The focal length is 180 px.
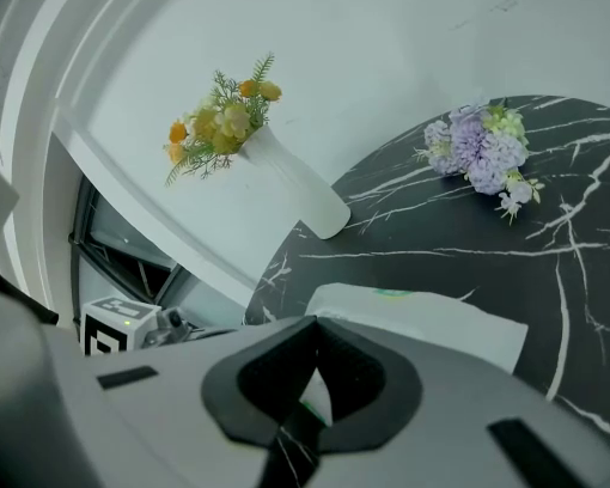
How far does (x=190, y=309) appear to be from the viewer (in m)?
1.238

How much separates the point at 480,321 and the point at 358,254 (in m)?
0.196

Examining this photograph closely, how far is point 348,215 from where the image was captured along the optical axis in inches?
13.81

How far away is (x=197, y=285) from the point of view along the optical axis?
1125mm

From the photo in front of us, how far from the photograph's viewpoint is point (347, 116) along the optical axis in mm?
457

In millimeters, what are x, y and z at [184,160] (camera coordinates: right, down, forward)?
(-205, -135, 260)

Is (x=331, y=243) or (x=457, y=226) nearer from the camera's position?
(x=457, y=226)

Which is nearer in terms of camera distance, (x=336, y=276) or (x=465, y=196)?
(x=465, y=196)

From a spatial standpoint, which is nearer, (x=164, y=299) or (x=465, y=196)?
(x=465, y=196)

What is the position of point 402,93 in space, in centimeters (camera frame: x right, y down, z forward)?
(29.4, -46.7, 40.5)

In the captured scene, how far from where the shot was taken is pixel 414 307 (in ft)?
0.373

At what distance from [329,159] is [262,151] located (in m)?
0.307

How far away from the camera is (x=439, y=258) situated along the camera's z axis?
0.162m

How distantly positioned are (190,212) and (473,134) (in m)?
0.754

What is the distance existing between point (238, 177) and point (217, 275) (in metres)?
0.385

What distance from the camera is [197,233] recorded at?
63.5 cm

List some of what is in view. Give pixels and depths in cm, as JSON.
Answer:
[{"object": "pack", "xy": [425, 316], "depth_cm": 10.5}]

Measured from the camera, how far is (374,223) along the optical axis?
0.938 feet
